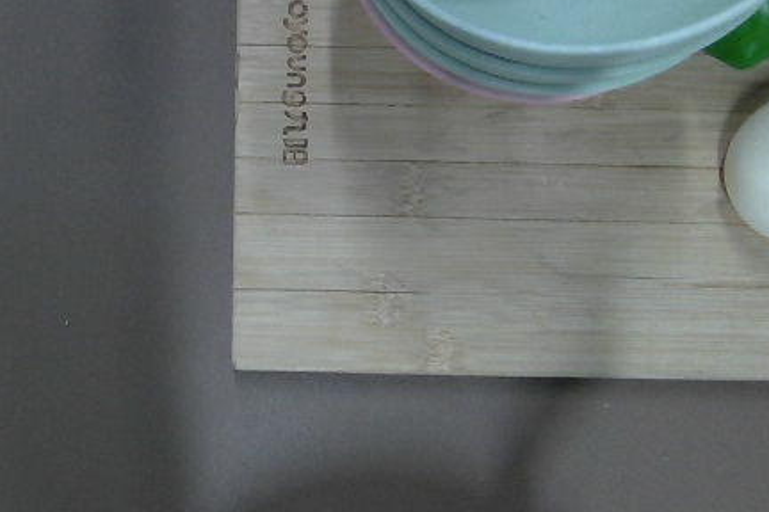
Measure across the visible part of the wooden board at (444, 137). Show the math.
Actual size ≈ 19.9 cm
Edge pixels: (235, 134), (726, 143)
Apparent size = sqrt((726 - 235)^2 + (143 - 134)^2) = 491 px
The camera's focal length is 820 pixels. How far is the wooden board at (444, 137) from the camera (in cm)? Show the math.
Distance = focal length * actual size / apparent size = 820 * 19.9 / 491 = 33.2 cm
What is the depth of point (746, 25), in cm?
28.8
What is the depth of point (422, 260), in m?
0.336
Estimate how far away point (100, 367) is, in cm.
34.9
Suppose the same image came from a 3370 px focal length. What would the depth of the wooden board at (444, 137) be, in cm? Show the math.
Distance = focal length * actual size / apparent size = 3370 * 19.9 / 491 = 136.6 cm
